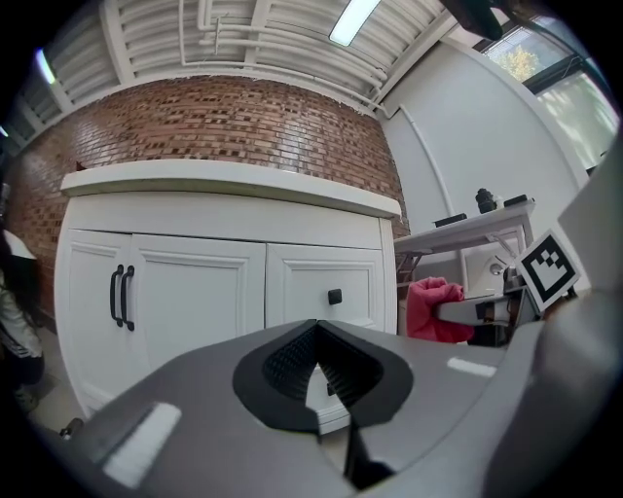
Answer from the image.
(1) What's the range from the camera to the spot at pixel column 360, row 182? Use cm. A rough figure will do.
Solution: 106cm or so.
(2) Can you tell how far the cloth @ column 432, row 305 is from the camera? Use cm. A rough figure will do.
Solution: The cloth @ column 432, row 305 sits about 16cm away.
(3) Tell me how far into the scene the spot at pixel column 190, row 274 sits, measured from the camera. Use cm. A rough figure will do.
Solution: 22cm from the camera.
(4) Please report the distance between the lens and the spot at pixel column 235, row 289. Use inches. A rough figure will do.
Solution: About 10in.
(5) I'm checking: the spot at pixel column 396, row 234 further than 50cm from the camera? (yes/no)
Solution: Yes
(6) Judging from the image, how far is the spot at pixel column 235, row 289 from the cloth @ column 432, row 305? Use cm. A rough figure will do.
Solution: My estimate is 31cm.
